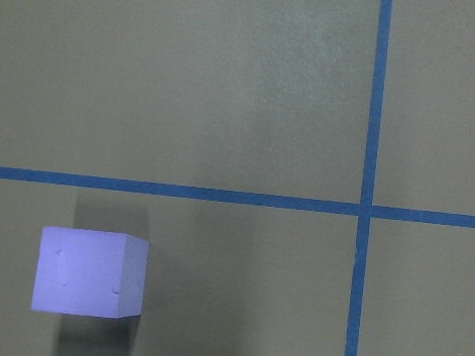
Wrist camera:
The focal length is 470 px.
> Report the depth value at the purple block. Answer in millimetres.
The distance from the camera to the purple block is 328 mm.
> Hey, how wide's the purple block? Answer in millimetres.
The estimated width of the purple block is 79 mm.
